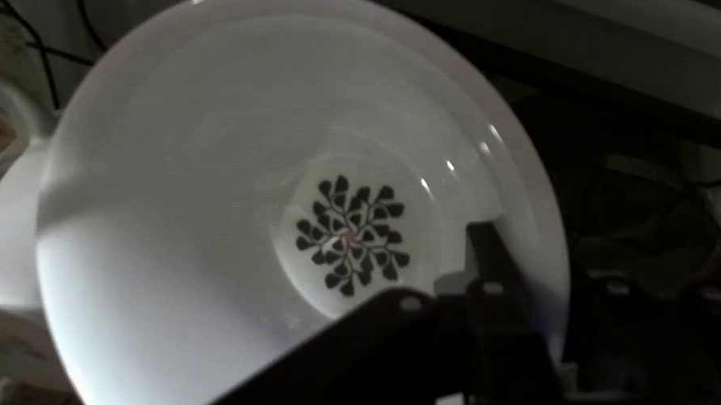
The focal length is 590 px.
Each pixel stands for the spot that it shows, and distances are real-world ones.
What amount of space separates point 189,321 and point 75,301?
3.5cm

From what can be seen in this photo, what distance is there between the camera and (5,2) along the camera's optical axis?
0.253m

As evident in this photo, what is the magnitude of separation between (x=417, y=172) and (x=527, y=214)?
0.165ft

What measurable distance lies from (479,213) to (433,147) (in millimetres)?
23

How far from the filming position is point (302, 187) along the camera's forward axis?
0.658ft

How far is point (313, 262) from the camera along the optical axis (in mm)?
205

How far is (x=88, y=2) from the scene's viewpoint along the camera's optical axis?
24.0 cm

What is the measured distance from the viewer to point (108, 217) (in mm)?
181

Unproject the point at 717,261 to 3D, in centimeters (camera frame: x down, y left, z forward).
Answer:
(2.2, -13.5, 21.5)

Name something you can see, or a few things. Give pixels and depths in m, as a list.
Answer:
- bowl (201, 147): 0.184 m

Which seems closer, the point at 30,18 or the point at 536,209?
the point at 536,209

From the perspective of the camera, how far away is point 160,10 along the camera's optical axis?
233 millimetres

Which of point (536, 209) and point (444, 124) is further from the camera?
point (444, 124)

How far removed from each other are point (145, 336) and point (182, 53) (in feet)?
0.290

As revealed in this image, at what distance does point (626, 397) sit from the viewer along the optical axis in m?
0.095

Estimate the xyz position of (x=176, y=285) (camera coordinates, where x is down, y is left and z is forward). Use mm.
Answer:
(27, 59, 195)

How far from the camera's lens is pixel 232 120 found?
0.591ft

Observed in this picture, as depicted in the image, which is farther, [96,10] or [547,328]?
[96,10]
